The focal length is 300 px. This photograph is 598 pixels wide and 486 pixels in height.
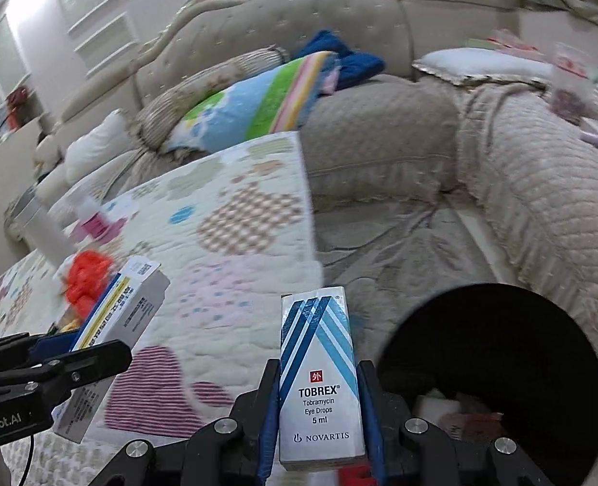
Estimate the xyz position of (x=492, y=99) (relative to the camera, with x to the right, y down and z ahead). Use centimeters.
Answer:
(62.6, -52.2, 76.6)

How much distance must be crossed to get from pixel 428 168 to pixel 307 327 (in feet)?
3.41

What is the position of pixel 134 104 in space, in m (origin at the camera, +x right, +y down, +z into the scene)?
(-0.994, -0.890, 1.481)

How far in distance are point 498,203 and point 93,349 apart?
96.8 cm

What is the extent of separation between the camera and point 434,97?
36.28 inches

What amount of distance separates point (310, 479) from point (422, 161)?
3.426 feet

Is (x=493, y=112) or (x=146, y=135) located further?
(x=146, y=135)

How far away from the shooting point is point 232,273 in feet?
0.92

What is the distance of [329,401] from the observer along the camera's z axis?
88mm

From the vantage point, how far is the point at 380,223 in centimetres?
102.5

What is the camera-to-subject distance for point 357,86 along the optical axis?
104.9cm

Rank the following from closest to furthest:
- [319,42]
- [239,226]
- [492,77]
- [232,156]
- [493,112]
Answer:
[239,226] → [232,156] → [493,112] → [492,77] → [319,42]

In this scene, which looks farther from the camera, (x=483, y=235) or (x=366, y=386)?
(x=483, y=235)

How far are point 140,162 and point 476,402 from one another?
1355 millimetres

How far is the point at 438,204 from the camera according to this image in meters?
1.03

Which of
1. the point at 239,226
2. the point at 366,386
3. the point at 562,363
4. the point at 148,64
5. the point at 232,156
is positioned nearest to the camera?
the point at 366,386

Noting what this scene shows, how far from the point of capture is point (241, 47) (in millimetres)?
1215

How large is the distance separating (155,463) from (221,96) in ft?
3.70

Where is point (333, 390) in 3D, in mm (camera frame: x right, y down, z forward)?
(11, 49, 90)

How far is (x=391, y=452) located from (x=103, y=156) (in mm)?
2017

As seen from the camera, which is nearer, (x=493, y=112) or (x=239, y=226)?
(x=239, y=226)

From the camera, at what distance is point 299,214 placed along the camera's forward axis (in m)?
0.33

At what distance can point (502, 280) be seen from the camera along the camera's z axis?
28.59 inches
